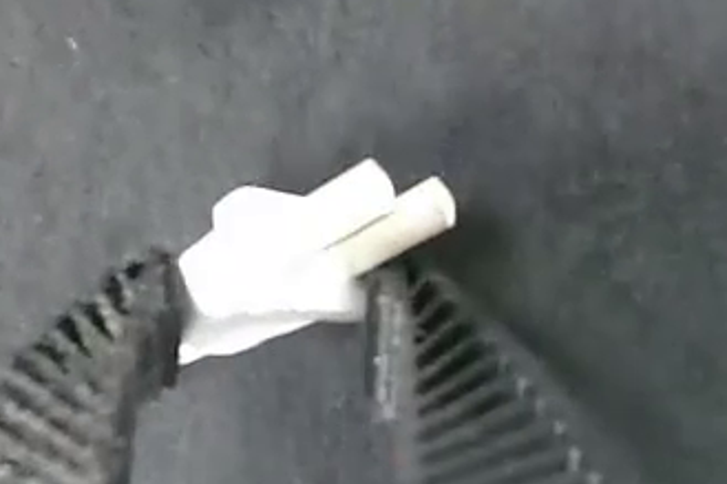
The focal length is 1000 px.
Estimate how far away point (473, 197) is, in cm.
11.7
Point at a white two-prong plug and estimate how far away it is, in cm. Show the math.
Location: (275, 270)
Edges: (187, 281), (451, 224)
Apparent span = √((451 − 187)² + (281 − 224)²) = 270 px
Physical span ≈ 3.2 cm
Distance from the camera = focal length × physical span ÷ apparent span = 1000 × 3.2 ÷ 270 = 11.9 cm
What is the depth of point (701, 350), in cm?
11.3
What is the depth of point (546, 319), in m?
0.12
